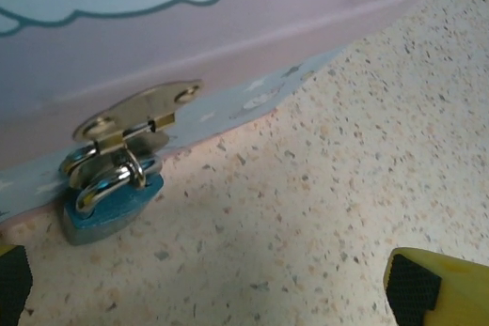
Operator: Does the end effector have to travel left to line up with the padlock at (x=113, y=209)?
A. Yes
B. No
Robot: A. Yes
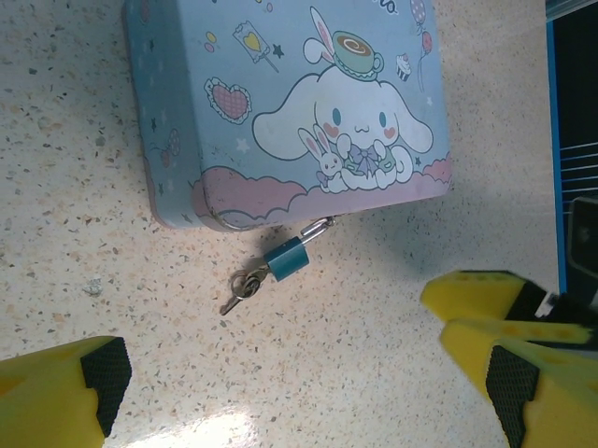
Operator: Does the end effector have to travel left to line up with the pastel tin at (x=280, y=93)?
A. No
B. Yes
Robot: B. Yes
